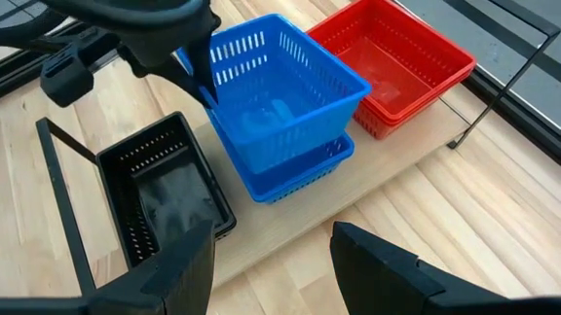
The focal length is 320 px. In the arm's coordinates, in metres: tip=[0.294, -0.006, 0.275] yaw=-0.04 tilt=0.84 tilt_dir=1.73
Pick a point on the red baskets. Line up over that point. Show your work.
Red baskets: pixel (395, 63)
Going straight down, the gripper lands at: (309, 303)
Gap right in the picture ≈ 0.138 m
Gap up in the picture ≈ 0.285 m
Picture right, in the arm's axes = (cos(yaw), sin(yaw)) = (cos(-0.04), sin(-0.04)) = (0.999, -0.040)
Picture up, in the arm's axes = (-sin(yaw), cos(yaw)) = (0.040, 0.999)
Move = gap right * picture right + gap up * picture up = 0.138 * (0.999, -0.040) + 0.285 * (0.040, 0.999) = (0.149, 0.279) m
New position = tip + move = (0.294, -0.006) + (0.149, 0.279) = (0.443, 0.273) m
Length of the move = sqrt(0.149^2 + 0.279^2) = 0.316 m
Lined up to begin with (within 0.02 m)? 0.316 >= 0.02, so no
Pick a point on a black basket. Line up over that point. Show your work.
Black basket: pixel (164, 198)
Going straight down, the gripper lands at: (309, 303)
Gap right in the picture ≈ -0.166 m
Gap up in the picture ≈ 0.119 m
Picture right, in the arm's axes = (cos(yaw), sin(yaw)) = (cos(-0.04), sin(-0.04)) = (0.999, -0.040)
Picture up, in the arm's axes = (-sin(yaw), cos(yaw)) = (0.040, 0.999)
Move = gap right * picture right + gap up * picture up = -0.166 * (0.999, -0.040) + 0.119 * (0.040, 0.999) = (-0.161, 0.126) m
New position = tip + move = (0.294, -0.006) + (-0.161, 0.126) = (0.133, 0.120) m
Length of the move = sqrt((-0.161)^2 + 0.126^2) = 0.204 m
Lined up to begin with (within 0.02 m)? 0.204 >= 0.02, so no
